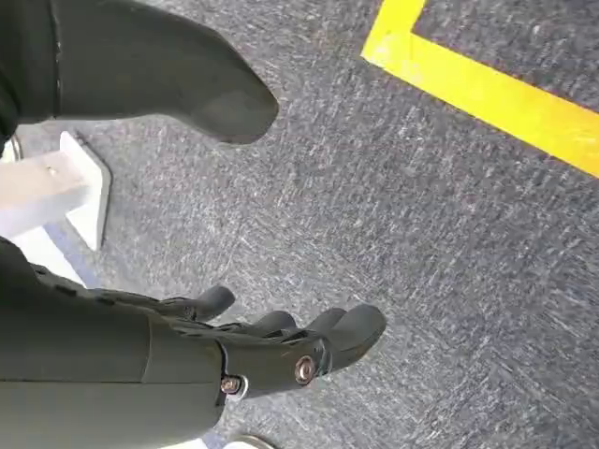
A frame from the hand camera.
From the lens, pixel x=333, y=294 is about 0.71 meters away.
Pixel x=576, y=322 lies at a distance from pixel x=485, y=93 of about 0.29 meters.
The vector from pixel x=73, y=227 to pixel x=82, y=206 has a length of 0.17 meters.
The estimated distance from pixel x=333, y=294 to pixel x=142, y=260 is 0.60 meters.
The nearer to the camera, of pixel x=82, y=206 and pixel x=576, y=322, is pixel x=576, y=322.
